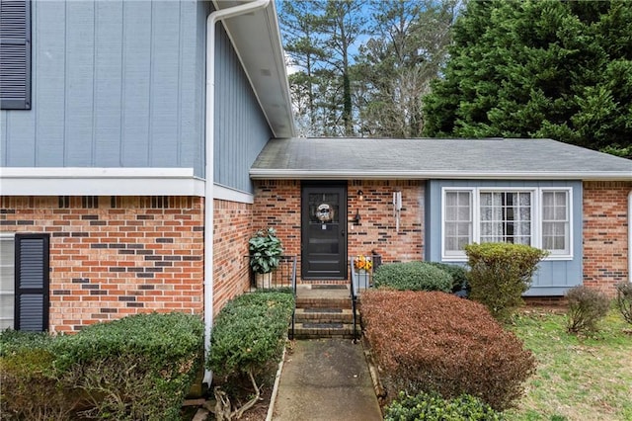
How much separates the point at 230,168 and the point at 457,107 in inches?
635

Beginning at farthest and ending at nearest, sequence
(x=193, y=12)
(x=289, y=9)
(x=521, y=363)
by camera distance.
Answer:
(x=289, y=9), (x=193, y=12), (x=521, y=363)

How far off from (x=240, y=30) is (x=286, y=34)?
55.7 feet

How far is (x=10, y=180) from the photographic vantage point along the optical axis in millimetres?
3531

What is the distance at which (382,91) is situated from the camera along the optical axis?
65.6 ft

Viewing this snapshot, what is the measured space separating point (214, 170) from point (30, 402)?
9.29 feet

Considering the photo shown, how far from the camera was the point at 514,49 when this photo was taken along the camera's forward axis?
15.1 m

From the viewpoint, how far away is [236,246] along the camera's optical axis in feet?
18.6

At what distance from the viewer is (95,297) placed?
366 centimetres

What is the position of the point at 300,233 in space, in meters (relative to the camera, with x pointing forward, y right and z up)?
(7.61, -0.34, -0.52)

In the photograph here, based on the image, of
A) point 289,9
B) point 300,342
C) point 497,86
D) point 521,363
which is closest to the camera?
point 521,363

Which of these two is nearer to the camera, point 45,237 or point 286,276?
point 45,237

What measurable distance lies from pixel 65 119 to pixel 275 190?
4.39 meters

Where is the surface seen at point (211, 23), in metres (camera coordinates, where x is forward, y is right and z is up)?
(3.86, -1.19, 2.13)

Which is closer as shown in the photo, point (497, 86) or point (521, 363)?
point (521, 363)

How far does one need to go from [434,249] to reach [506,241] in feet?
5.36

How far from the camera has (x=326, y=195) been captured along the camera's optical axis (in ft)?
25.1

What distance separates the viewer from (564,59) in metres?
13.6

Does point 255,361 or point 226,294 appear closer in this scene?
point 255,361

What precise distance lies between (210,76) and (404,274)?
4490 millimetres

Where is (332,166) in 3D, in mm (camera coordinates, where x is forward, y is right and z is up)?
(7477, 359, 970)

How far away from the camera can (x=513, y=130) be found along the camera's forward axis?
49.0 ft

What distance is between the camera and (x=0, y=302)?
3.68 m
